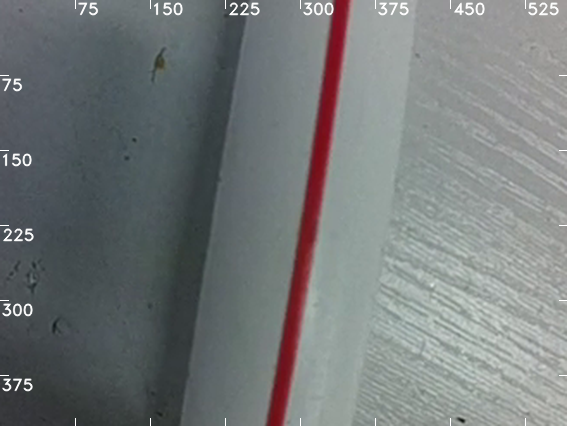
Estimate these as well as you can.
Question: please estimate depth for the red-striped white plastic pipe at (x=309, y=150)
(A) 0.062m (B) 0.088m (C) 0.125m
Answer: B

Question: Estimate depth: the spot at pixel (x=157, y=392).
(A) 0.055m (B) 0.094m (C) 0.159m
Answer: B

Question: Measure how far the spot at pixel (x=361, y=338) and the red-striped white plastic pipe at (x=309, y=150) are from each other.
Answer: 0.031m

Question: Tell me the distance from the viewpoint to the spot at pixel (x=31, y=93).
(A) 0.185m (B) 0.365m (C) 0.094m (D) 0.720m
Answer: C

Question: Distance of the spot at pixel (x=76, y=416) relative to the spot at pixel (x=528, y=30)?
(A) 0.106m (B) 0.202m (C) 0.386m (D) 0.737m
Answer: A

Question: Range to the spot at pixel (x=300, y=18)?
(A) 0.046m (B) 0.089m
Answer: B

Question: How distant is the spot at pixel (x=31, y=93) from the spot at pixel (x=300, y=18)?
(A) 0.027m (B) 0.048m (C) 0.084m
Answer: B

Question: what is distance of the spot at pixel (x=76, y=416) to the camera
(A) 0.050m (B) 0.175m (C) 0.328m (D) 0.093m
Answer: D

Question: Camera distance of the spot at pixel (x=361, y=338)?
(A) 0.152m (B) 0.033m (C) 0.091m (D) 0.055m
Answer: C

